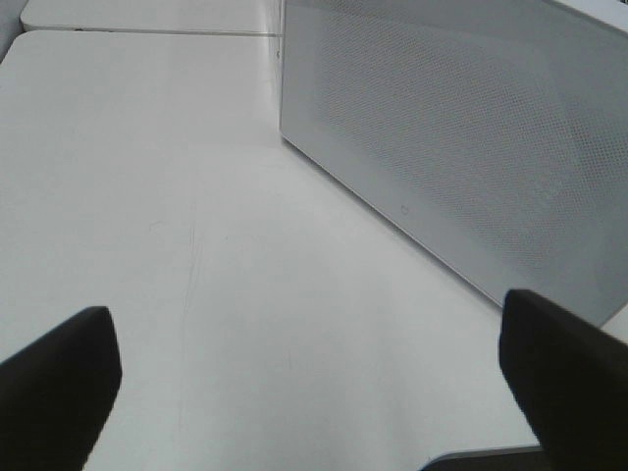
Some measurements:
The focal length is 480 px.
For this image, determine the depth of pixel [398, 31].
(A) 0.164 m (B) 0.356 m
Answer: (B)
Which is farther out, pixel [358, 74] or pixel [352, 171]?
(A) pixel [358, 74] (B) pixel [352, 171]
Answer: (B)
What distance is pixel [519, 123] from the camera at?
(A) 0.320 m (B) 0.183 m
Answer: (A)
What's the depth of pixel [345, 173] in this frame?
(A) 0.760 m (B) 0.499 m
Answer: (B)
Tell me if pixel [512, 119] is nearer to the camera than 0.2 m.
(A) Yes (B) No
Answer: (B)
Find the depth of pixel [115, 77].
(A) 0.620 m (B) 0.204 m (C) 0.117 m (D) 0.355 m
Answer: (A)
